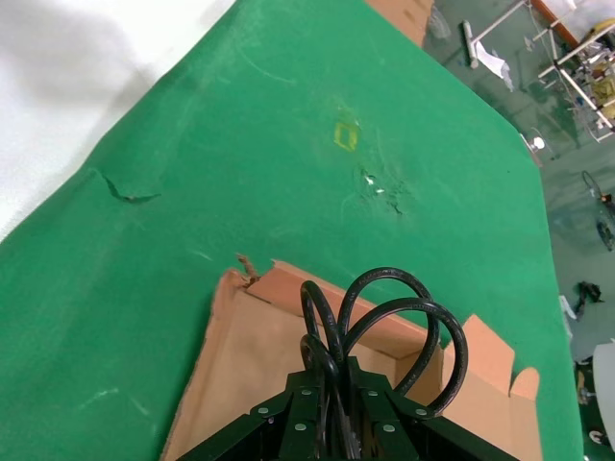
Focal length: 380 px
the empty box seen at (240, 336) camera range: 29.3 centimetres
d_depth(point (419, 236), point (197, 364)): 23.2 centimetres
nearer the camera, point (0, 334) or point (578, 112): point (0, 334)
